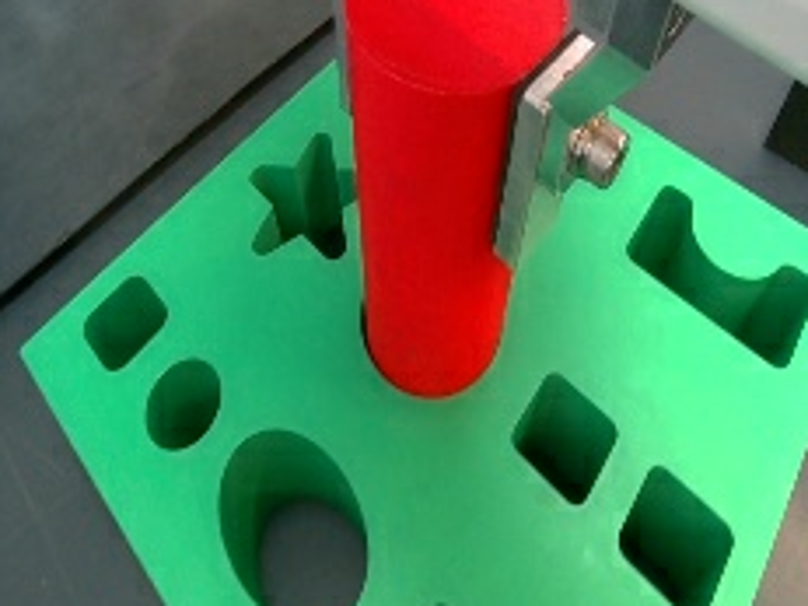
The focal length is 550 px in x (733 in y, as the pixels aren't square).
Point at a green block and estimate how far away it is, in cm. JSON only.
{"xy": [596, 520], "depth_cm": 16.6}
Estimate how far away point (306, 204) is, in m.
0.254
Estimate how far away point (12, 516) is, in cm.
22.6
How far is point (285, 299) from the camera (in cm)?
20.9
